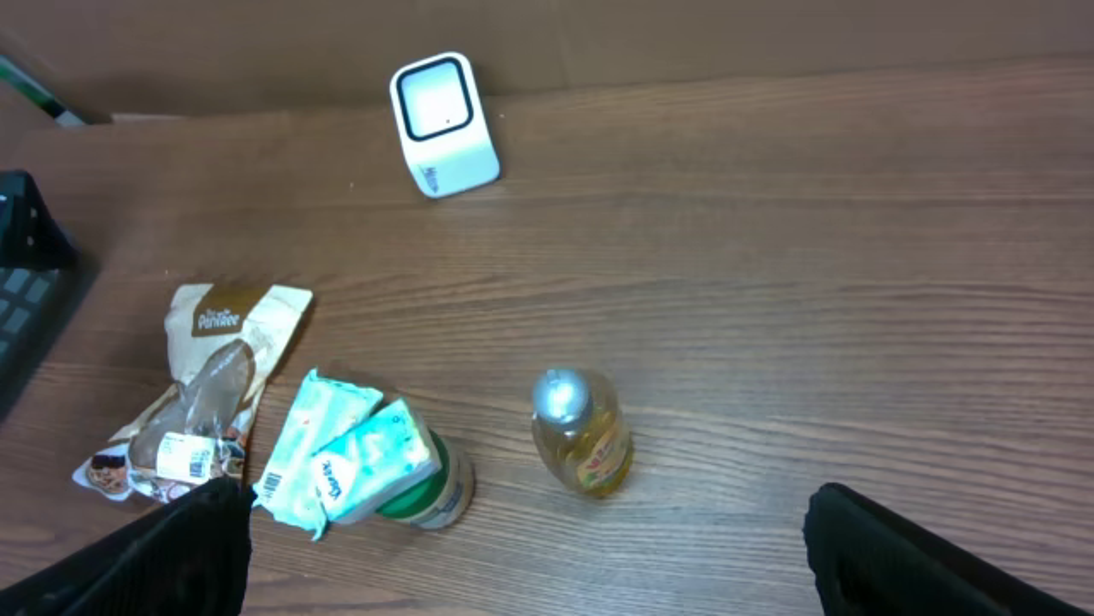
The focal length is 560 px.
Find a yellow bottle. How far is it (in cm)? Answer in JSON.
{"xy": [578, 428], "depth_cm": 30.5}
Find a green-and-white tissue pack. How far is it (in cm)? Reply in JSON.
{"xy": [378, 461], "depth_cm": 35.4}
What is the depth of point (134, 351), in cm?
59.7
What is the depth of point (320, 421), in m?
0.47
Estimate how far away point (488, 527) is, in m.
0.43
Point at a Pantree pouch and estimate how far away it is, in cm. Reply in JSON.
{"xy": [180, 445], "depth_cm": 47.1}
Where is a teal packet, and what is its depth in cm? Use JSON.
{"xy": [332, 404], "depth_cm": 47.6}
